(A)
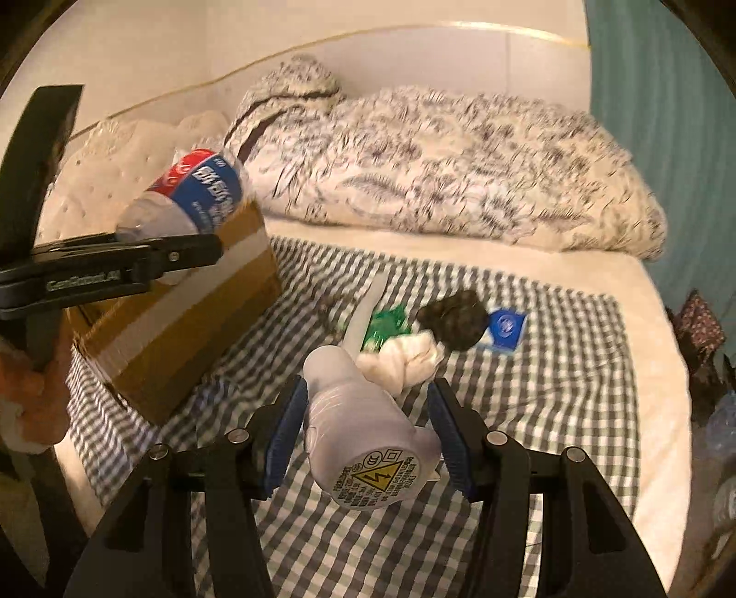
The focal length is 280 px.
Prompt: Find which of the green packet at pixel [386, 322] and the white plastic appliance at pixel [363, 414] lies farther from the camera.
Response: The green packet.

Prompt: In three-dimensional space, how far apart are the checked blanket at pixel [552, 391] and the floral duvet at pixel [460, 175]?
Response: 38.5 cm.

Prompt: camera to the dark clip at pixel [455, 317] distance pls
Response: 28.9 cm.

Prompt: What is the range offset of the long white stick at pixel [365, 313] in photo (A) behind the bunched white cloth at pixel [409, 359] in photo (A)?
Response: 6.0 cm.

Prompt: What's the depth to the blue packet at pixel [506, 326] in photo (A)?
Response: 29.0 cm.

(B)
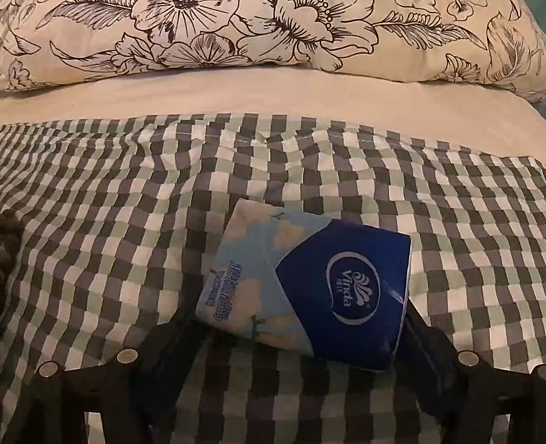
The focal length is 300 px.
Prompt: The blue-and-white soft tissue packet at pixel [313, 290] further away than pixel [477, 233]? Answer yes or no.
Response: No.

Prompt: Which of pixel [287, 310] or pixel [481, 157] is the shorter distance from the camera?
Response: Pixel [287, 310].

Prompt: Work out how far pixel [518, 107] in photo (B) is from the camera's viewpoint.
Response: 26.9 cm.

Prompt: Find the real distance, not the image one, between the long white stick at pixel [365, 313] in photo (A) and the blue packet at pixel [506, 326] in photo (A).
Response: 16.3 cm.

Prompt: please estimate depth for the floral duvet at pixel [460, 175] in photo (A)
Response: 44.6 cm.

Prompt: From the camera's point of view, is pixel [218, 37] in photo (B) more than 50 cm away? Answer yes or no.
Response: No.

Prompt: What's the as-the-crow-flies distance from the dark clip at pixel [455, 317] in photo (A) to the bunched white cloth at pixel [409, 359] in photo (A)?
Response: 6.7 cm.

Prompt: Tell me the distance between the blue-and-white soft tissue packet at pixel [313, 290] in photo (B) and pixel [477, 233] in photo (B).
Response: 10.0 cm.

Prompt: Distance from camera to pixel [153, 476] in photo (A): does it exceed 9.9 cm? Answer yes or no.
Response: No.

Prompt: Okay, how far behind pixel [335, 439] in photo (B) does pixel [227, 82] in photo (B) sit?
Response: 16.4 cm.

